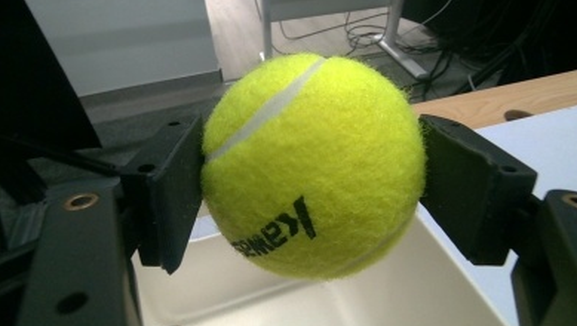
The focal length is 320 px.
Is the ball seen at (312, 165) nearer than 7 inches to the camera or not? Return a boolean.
true
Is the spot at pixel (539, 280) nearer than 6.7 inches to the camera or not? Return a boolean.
true
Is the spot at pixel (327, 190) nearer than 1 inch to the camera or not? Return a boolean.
false
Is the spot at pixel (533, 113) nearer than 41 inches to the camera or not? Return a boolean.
true
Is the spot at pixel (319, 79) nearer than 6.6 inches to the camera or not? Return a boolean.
true
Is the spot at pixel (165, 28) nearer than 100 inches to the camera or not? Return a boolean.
true
